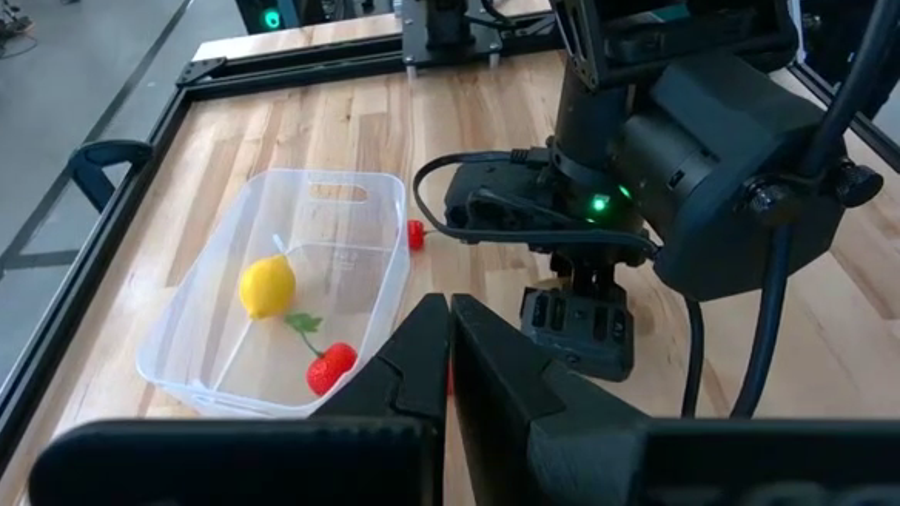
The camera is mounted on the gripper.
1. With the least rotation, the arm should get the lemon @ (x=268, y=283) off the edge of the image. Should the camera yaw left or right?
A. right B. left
A
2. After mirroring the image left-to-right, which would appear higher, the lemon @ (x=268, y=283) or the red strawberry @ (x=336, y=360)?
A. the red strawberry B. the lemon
B
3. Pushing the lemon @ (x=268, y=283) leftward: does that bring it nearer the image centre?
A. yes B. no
B
